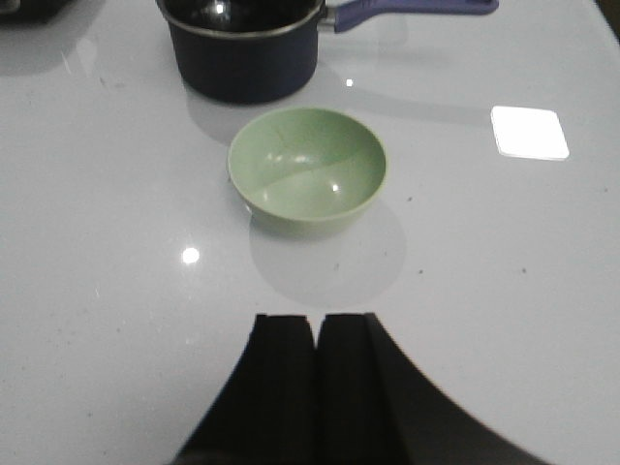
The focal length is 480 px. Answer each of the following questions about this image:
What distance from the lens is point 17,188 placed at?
437mm

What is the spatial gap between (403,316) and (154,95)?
0.354m

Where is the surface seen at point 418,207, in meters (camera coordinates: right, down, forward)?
(0.104, -0.013, 0.446)

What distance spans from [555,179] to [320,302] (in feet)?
0.894

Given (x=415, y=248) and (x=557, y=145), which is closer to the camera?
(x=415, y=248)

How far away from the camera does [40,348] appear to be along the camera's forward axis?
35.2 cm

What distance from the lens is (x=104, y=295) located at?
1.242ft

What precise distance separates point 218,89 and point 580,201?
1.238ft

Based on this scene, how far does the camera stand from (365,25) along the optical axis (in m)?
0.626

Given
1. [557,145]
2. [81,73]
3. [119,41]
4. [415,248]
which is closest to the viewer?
[415,248]

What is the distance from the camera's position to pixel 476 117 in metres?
0.524

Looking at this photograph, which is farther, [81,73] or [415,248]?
[81,73]

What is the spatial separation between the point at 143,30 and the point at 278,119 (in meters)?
0.274

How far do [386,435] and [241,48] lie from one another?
1.445 feet

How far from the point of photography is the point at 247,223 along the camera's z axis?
427mm

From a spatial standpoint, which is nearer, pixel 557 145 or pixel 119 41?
pixel 557 145

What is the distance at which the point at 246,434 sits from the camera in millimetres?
75

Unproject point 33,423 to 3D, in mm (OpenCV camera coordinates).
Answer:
(-183, 136, 322)

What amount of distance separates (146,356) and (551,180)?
40.2cm

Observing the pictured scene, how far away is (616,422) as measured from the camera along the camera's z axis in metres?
0.336

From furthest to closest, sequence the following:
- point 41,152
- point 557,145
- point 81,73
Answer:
point 81,73
point 557,145
point 41,152

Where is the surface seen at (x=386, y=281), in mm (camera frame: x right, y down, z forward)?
(66, 50, 396)

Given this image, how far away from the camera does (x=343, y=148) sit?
0.450 m
